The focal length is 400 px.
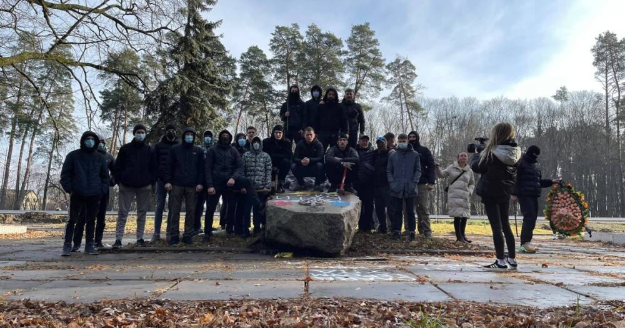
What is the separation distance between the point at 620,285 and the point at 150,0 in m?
13.5

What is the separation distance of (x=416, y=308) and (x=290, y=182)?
608cm

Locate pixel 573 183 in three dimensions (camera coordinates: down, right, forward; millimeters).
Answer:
(2002, 26959, 41625)

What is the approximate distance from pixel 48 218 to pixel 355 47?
72.8 feet

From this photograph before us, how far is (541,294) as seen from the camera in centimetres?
361

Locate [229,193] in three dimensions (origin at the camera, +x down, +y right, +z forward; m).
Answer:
(0.61, -1.69, 8.15)

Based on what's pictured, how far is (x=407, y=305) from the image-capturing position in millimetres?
3068

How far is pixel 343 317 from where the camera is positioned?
2711mm

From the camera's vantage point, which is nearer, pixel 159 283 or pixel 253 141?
pixel 159 283

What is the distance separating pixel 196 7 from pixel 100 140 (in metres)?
8.19

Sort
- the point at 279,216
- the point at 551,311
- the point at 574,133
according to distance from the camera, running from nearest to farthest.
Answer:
the point at 551,311 < the point at 279,216 < the point at 574,133

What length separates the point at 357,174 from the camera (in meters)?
8.42

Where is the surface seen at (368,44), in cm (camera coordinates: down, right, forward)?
(-891, 415, 2991)

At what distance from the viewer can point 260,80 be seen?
3100 centimetres

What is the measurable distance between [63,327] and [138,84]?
45.5 ft

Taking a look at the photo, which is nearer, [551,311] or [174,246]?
[551,311]

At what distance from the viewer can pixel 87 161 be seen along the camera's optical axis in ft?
21.6

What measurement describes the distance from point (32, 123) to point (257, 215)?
16660mm

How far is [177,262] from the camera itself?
18.4 ft

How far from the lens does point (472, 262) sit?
19.2 ft

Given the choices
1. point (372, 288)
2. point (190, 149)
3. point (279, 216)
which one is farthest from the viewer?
point (190, 149)

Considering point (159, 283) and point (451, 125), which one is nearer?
point (159, 283)

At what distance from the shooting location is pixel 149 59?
46.1ft
